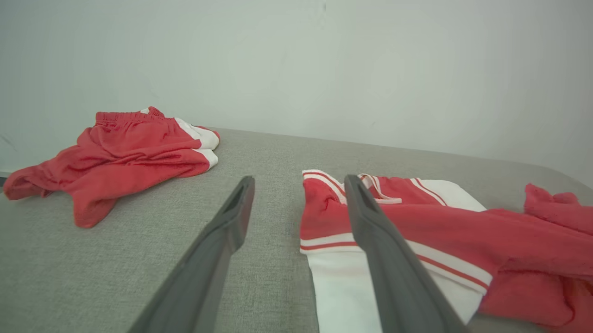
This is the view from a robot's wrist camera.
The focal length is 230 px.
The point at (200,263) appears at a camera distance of 6.7 cm.
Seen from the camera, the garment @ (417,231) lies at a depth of 19.2 cm.
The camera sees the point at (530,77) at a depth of 56.3 cm.
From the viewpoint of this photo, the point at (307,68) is 53.2 cm away.
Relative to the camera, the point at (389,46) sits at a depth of 51.6 cm.
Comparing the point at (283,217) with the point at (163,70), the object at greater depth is the point at (163,70).
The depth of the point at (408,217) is 19.8 cm.
